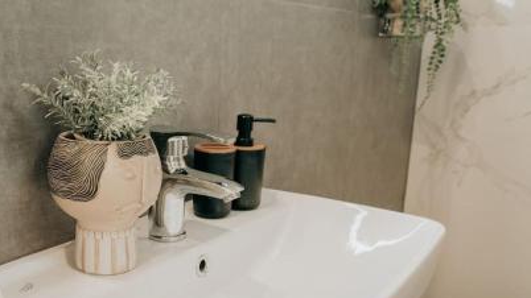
Input: How far away from the viewer does the black soap dispenser sit in feet?
Output: 5.1 ft
Input: the chrome faucet or the spot at pixel (324,86) nearer to camera
Output: the chrome faucet
Input: how far between the vase with face design at pixel (105,195) and the green plant at pixel (105,98)
I need it in feet.
Output: 0.5 ft
Input: What's the distance from my viewpoint to the green plant at pixel (105,98) in feet?
Output: 4.1 ft
Input: Report the depth value at the vase with face design at pixel (105,195). I need it in feet.
Output: 4.0 ft
Input: Distance, the spot at pixel (112,239) to the chrome faucet at pixel (182,187) in feet?
Output: 0.6 ft
Input: How much distance separates the camera from the spot at pixel (32,238) in feet?
Output: 4.4 ft
